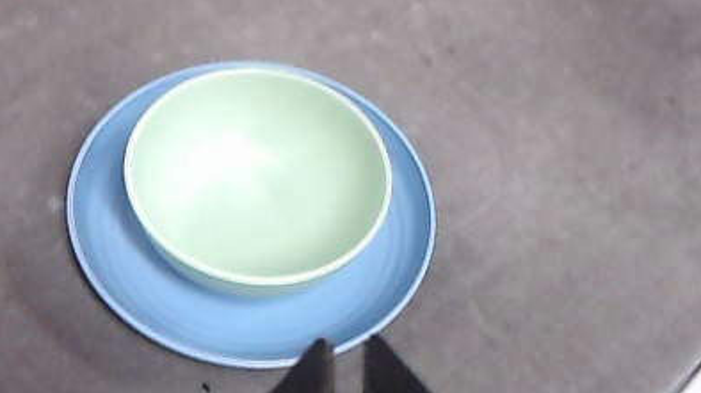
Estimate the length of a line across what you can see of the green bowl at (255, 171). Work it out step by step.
Real span ≈ 14.0 cm
Edge pixels: (145, 233), (368, 122)
Apparent span = sqrt((368 - 145)^2 + (233 - 122)^2) = 249 px
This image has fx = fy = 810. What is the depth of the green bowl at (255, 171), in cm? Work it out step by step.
Distance from the camera = focal length * real span / apparent span = 810 * 14.0 / 249 = 45.5 cm
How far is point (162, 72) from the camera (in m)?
0.522
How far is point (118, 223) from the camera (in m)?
0.443
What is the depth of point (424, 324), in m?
0.445
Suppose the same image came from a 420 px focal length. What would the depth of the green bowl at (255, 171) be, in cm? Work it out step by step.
Distance from the camera = focal length * real span / apparent span = 420 * 14.0 / 249 = 23.6 cm
